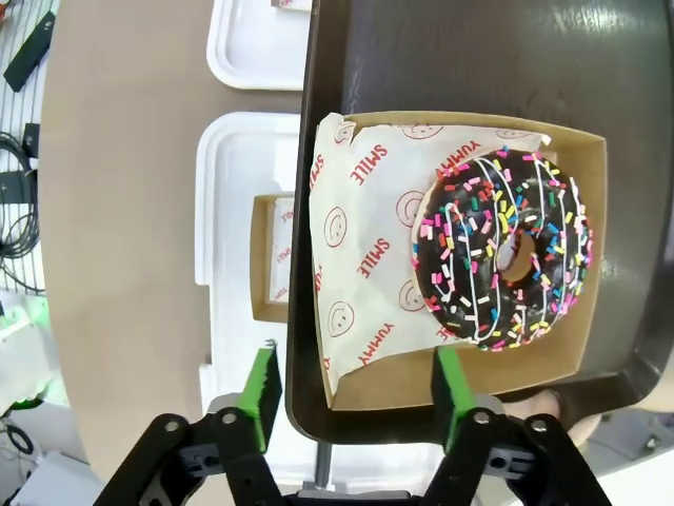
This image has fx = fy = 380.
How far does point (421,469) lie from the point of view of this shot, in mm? Somewhere near 475 millimetres.
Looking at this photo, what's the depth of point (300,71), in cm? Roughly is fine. About 35 centimetres from the camera.
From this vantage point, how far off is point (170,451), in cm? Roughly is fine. 9 centimetres.
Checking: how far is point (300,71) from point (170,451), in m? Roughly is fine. They're about 0.36 metres apart.
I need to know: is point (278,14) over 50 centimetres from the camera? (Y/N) N
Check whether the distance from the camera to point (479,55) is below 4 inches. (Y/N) N
